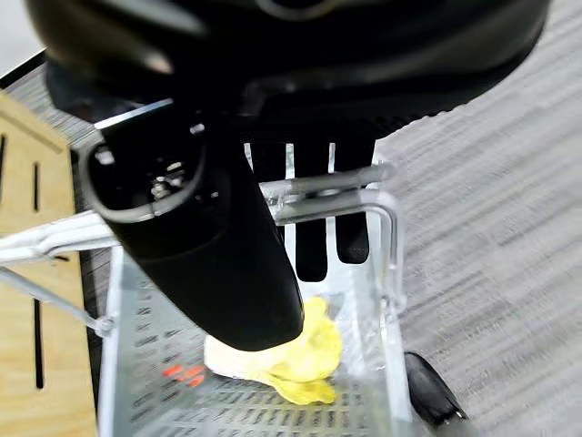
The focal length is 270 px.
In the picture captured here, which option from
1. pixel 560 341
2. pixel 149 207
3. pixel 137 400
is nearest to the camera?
pixel 149 207

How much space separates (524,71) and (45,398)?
135.5cm

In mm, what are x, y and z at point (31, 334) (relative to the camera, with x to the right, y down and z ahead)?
(-530, 220, 558)

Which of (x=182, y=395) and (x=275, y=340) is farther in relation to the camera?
(x=182, y=395)

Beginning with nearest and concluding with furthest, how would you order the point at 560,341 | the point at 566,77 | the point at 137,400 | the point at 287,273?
the point at 287,273 → the point at 137,400 → the point at 560,341 → the point at 566,77

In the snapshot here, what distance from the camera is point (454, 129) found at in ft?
2.37

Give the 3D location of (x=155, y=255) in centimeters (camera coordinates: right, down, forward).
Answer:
(-2.6, 0.6, 5.4)

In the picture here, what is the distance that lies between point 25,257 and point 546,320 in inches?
29.63

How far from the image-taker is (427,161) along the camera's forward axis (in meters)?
0.70

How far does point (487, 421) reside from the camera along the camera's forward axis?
0.48 meters

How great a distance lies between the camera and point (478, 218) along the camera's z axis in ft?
2.02

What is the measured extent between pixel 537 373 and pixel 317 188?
0.66 m

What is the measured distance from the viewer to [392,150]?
0.74 meters

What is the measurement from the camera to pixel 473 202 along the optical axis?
0.63 m

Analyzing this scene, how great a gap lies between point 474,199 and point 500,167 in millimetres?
107

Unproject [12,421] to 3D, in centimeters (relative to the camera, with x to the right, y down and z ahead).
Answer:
(-46.7, 32.6, 44.6)

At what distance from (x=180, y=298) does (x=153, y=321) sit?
0.941 feet

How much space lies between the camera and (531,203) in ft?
1.98

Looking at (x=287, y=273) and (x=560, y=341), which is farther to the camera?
(x=560, y=341)

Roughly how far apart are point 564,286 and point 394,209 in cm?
65.9

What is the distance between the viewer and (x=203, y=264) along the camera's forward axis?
5.8 cm

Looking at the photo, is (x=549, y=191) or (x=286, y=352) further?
(x=549, y=191)

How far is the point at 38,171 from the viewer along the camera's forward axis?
2.785ft
